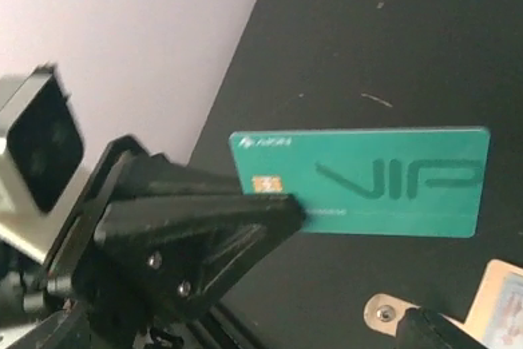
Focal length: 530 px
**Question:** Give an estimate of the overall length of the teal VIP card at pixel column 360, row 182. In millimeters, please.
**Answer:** In real life, the teal VIP card at pixel column 360, row 182 is about 85mm long.

